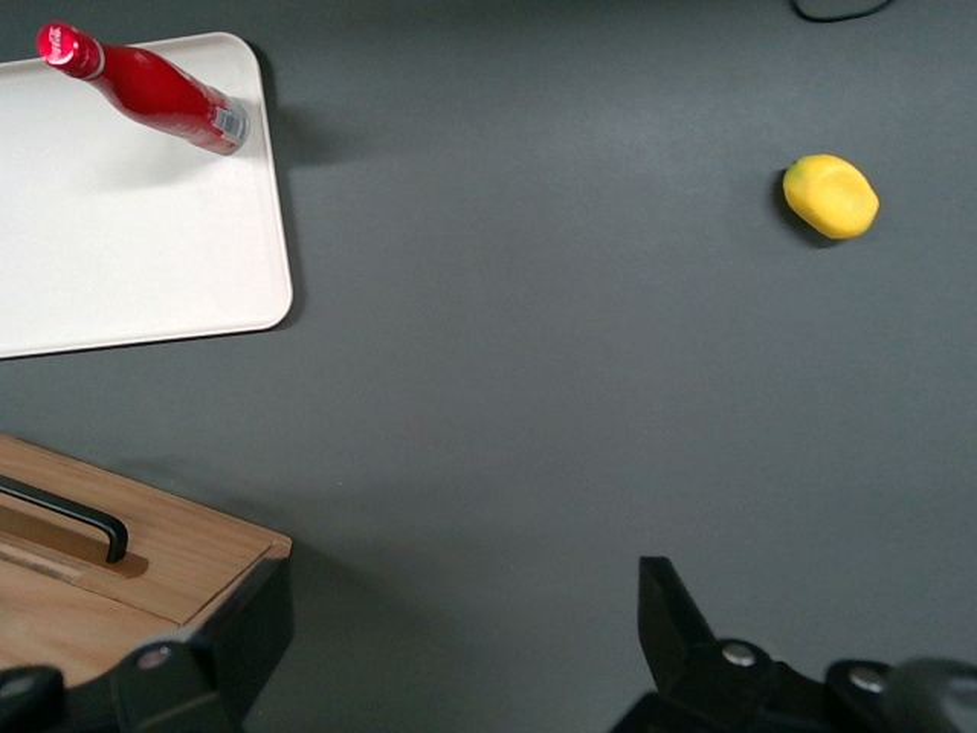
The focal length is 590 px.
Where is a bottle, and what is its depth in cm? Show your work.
Location: (154, 92)
Opposite edges: (44, 27), (241, 144)
Apparent span = √((241 − 44)² + (144 − 27)²) = 229 px
True span ≈ 17.2 cm
Depth = focal length × true span ÷ apparent span = 590 × 17.2 ÷ 229 = 44.3 cm
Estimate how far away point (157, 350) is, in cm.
57.1
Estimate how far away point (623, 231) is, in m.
0.54
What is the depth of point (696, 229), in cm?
53.4
